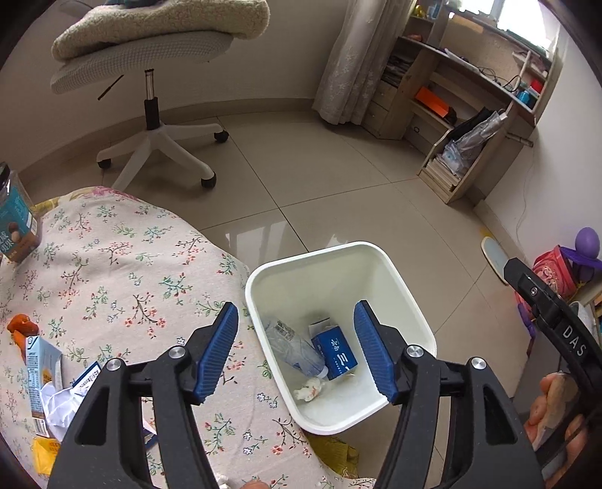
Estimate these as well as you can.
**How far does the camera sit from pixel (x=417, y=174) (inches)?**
44.4in

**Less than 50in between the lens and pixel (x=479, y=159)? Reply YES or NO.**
YES

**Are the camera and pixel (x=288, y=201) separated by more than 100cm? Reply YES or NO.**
NO

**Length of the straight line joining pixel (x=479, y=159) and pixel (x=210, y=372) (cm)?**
122.2cm

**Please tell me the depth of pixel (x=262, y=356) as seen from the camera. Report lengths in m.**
0.232m

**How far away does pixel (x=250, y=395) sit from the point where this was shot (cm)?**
20.0cm

